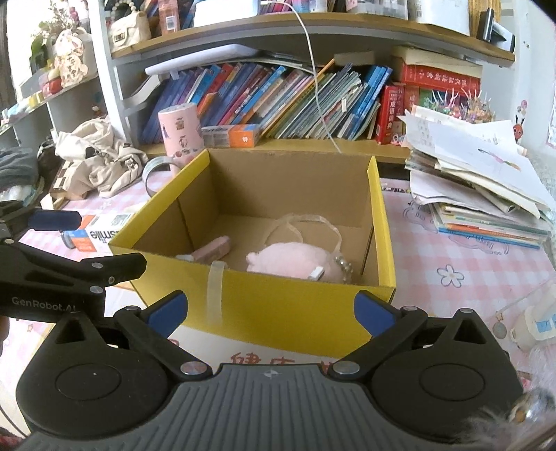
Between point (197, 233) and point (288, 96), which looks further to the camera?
point (288, 96)

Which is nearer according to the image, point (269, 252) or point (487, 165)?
point (269, 252)

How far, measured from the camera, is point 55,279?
0.091 metres

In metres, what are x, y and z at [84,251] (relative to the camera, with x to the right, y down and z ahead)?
(-0.331, 0.037, 0.382)

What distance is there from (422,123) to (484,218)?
199 mm

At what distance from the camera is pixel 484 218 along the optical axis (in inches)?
11.95

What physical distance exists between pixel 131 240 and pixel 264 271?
0.450ft

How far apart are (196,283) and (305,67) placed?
50.0cm

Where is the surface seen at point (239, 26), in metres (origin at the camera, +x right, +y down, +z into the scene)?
(-0.057, -0.405, 0.392)

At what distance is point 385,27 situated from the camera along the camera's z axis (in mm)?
337

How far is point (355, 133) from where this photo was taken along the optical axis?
54.5 centimetres

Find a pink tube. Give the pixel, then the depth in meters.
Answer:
(212, 250), 0.331 meters

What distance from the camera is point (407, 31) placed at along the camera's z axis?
0.337m

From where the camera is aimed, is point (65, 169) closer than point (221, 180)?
No

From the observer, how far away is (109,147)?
53.5 cm

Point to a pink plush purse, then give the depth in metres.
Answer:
[292,257], 0.225 metres

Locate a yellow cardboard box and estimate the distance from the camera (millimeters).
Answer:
(379, 222), 213 millimeters

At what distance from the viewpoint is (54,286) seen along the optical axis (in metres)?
0.085

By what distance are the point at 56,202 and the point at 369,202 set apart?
0.719m

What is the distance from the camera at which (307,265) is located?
0.213m
